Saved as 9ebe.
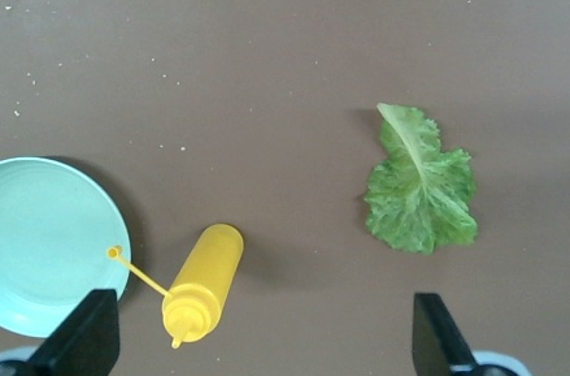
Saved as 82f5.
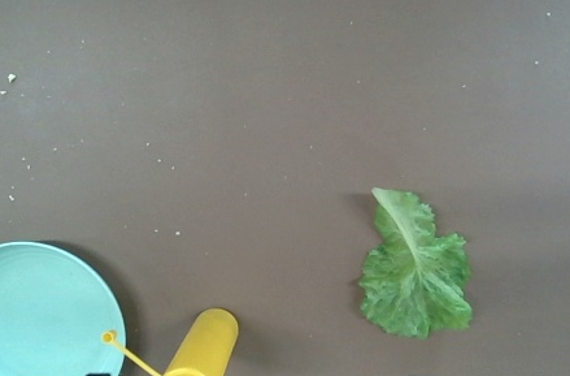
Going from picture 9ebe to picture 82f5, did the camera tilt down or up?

up

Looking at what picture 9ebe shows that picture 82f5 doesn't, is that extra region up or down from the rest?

down

